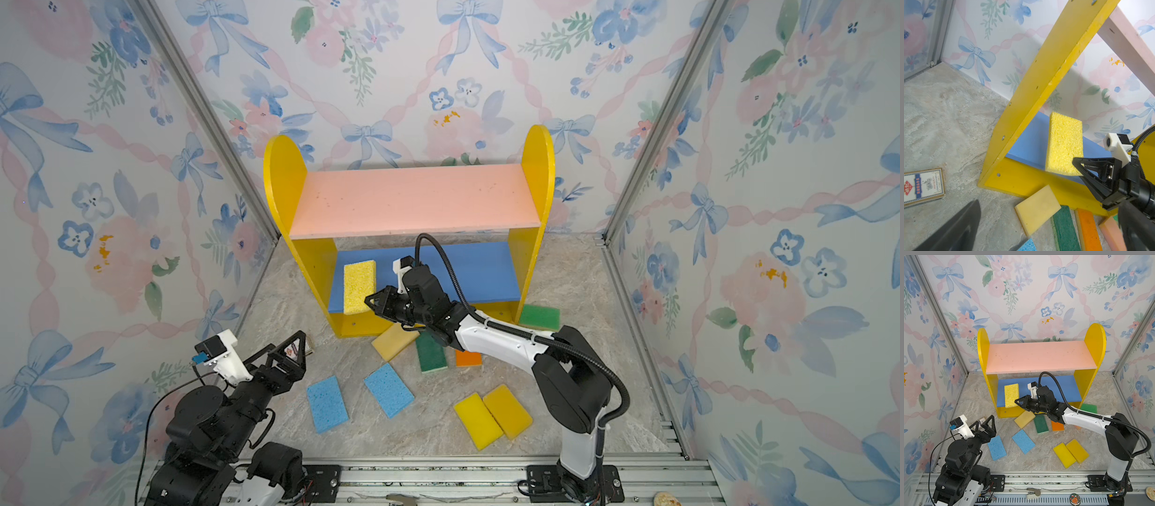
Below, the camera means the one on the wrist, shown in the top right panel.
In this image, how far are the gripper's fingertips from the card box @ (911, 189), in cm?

The gap between the jaw tips and the card box @ (911, 189) is about 30.5 cm.

